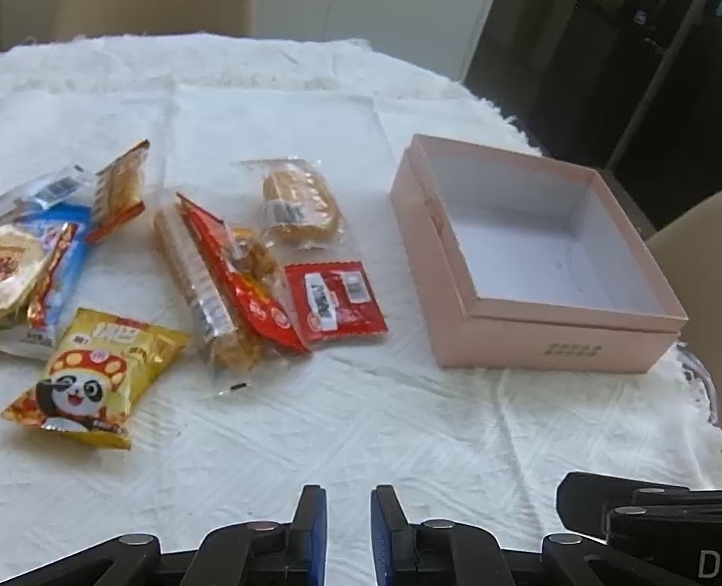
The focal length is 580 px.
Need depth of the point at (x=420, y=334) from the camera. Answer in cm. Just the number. 41.4
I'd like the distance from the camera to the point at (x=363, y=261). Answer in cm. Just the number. 45.2
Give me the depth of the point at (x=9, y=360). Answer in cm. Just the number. 31.7
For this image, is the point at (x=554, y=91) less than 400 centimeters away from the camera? yes
